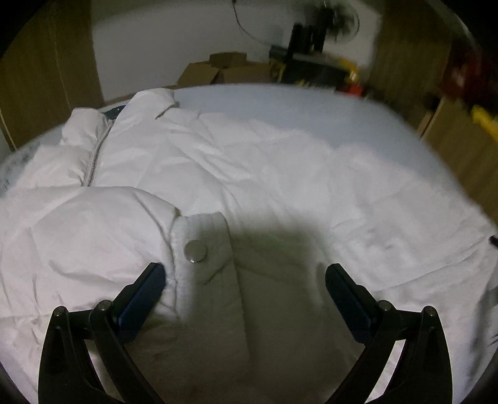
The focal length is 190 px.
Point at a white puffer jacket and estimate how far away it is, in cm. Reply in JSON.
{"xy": [218, 174], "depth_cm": 16.5}
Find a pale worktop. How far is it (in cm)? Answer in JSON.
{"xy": [280, 103], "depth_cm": 31.1}
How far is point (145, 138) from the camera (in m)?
0.193
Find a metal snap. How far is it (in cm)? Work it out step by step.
Location: (195, 252)
Edge pixels: (195, 239), (195, 263)
Apparent span = 263 - 239 = 24 px
Actual span ≈ 1.5 cm
Distance from the camera = focal length * actual span / apparent span = 190 * 1.5 / 24 = 11.9 cm
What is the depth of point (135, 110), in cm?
22.2
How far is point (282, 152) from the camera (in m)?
0.189
